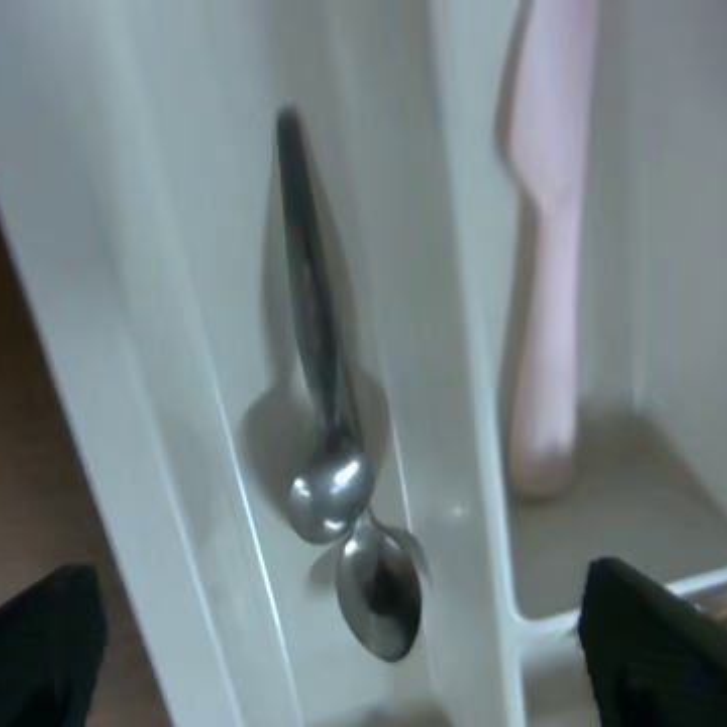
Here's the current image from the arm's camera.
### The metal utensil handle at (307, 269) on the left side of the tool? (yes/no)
Yes

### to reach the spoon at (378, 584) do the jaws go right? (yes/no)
Yes

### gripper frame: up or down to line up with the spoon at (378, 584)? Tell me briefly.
Move down.

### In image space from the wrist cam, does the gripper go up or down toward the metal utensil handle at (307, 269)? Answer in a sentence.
As shown by the wrist cam, the gripper reaches the metal utensil handle at (307, 269) in aim by moving up.

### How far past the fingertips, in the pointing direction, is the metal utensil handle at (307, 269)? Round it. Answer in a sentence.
To be level with the metal utensil handle at (307, 269), the gripper must still advance 4 inches.

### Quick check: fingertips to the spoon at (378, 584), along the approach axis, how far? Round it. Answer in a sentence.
The spoon at (378, 584) lies ahead of the gripper tips, along the gripper axis, by 4 inches.

